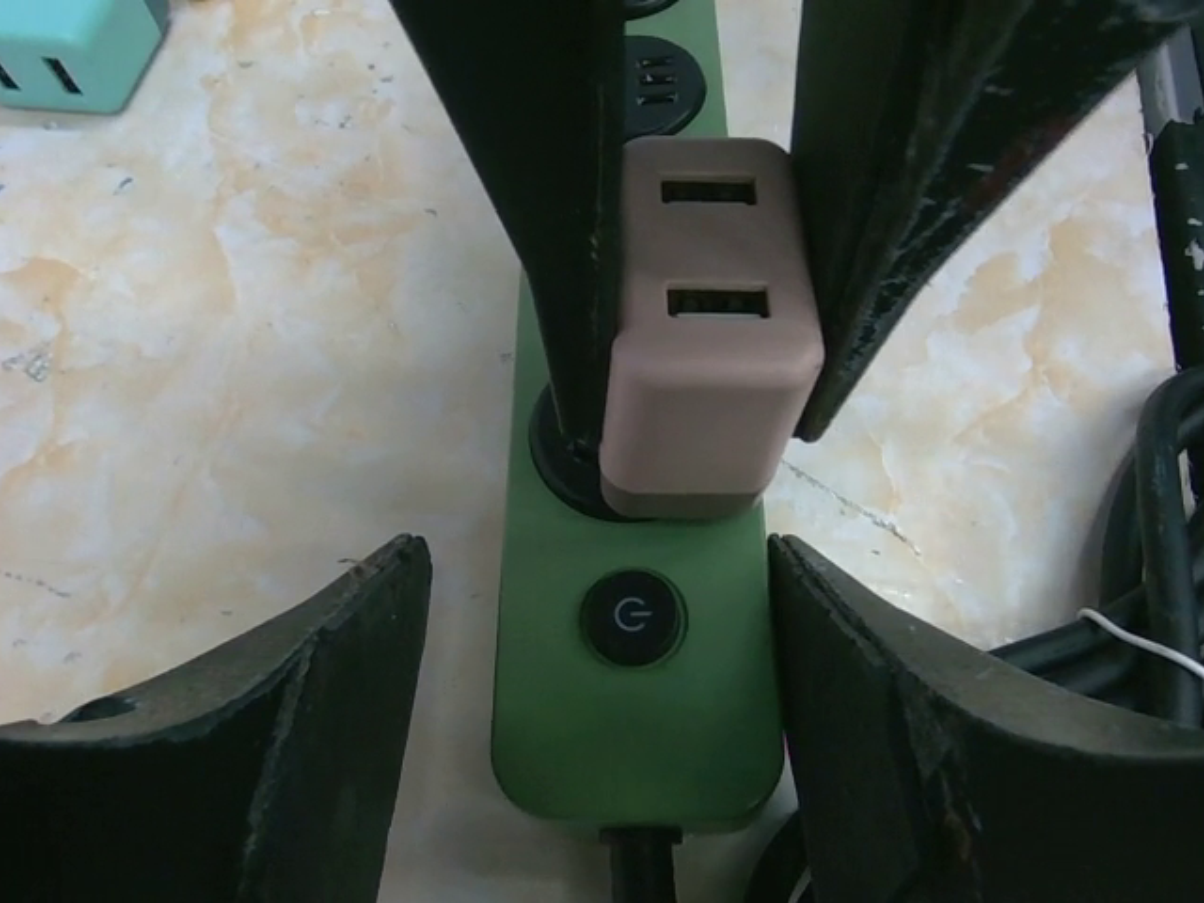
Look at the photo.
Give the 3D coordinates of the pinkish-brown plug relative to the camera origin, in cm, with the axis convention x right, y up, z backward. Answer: (1.3, 1.1, -9.5)
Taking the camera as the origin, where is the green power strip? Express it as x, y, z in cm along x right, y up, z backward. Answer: (0.7, -4.0, -11.8)
